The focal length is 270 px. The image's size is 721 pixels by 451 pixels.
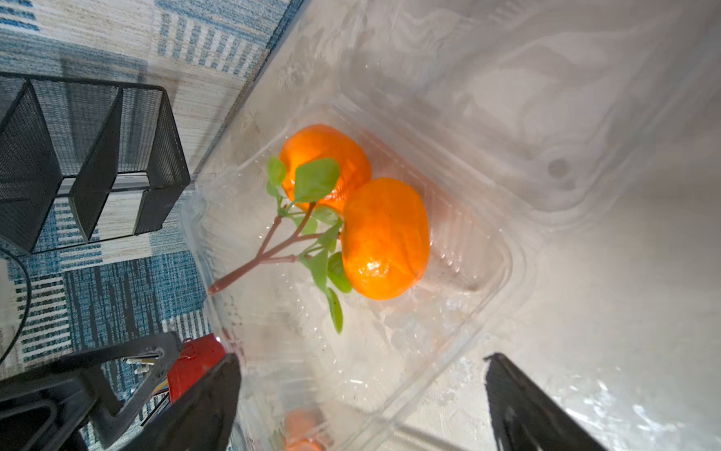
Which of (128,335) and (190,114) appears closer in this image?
(190,114)

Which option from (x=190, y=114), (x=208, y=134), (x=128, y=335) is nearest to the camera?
(x=190, y=114)

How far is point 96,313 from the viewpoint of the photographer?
589 millimetres

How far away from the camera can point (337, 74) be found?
23.1 cm

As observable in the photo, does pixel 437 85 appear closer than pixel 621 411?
No

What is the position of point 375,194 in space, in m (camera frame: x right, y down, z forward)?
(0.008, -0.016, 0.148)

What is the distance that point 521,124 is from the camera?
13.4 centimetres

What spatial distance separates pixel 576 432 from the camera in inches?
2.50

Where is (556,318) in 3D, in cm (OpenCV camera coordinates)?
(9.6, 4.2, 13.5)

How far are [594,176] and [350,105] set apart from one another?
6.65 inches

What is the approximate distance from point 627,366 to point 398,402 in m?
0.159

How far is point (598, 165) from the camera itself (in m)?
0.115

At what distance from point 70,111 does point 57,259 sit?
38.8cm

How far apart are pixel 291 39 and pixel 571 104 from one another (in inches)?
10.09

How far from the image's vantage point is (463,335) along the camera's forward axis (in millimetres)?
174

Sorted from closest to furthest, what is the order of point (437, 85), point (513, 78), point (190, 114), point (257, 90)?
point (513, 78) → point (437, 85) → point (257, 90) → point (190, 114)

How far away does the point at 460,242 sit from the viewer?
16.7 centimetres

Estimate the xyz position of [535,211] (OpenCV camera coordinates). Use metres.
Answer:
(0.087, -0.007, 0.135)

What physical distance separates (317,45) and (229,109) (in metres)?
0.249

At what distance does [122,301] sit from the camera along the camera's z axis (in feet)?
2.018

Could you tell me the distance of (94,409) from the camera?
0.192 meters

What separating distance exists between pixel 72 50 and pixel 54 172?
272 mm

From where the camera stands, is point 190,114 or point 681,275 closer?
point 681,275
